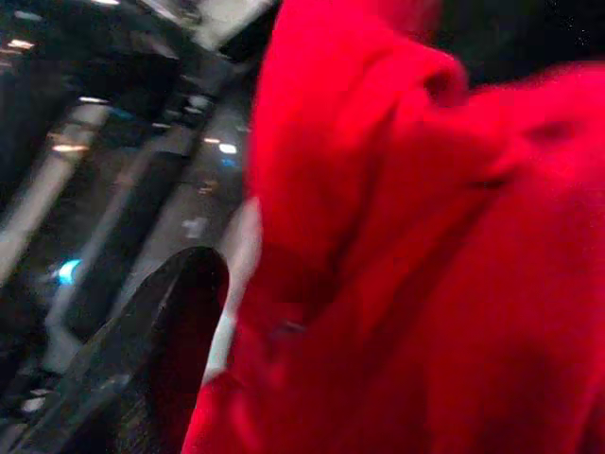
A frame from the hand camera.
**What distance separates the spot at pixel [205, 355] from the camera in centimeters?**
Approx. 7.7 cm

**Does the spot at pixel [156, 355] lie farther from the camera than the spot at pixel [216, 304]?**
No

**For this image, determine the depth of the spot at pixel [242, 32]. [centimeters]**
Approx. 39.6 cm

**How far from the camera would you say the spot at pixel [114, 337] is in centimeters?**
Approx. 6.3 cm

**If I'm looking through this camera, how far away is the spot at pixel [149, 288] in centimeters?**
Approx. 7.7 cm

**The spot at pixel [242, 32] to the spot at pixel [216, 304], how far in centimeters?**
Approx. 38.2 cm

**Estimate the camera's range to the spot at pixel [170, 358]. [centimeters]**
Approx. 6.6 cm

